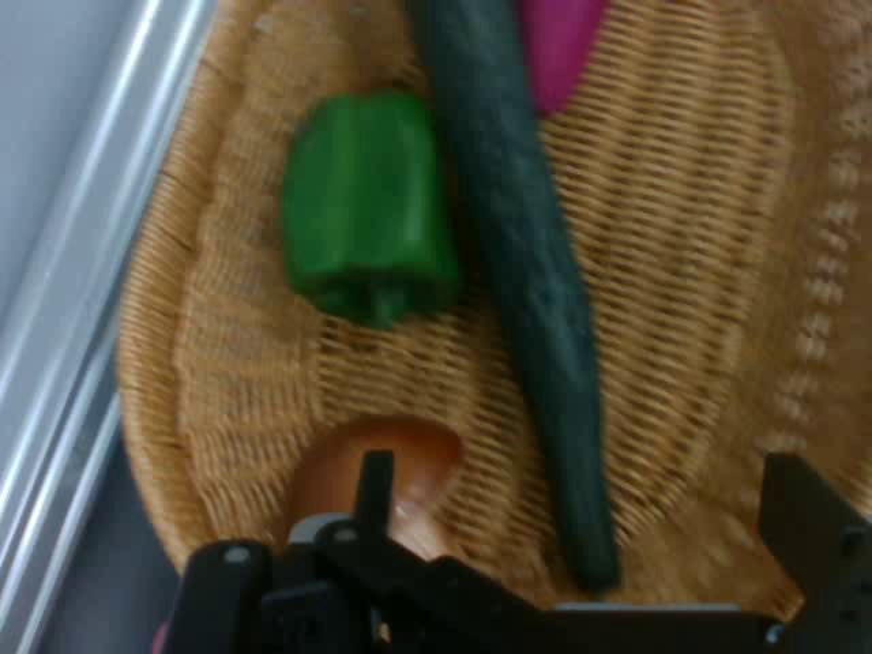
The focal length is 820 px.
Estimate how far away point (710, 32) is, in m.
0.33
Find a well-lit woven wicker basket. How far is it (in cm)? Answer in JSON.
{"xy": [710, 149], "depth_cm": 32.5}
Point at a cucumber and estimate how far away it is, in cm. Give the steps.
Pixel: (468, 40)
Endpoints: (493, 298), (580, 274)
Size in pixels = √((580 − 493)² + (298 − 274)²) = 90 px
Actual size ≈ 3.2 cm
Depth = focal length × actual size / size in pixels = 820 × 3.2 / 90 = 29.2 cm
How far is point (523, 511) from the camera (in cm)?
32.1
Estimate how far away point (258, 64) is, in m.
0.33
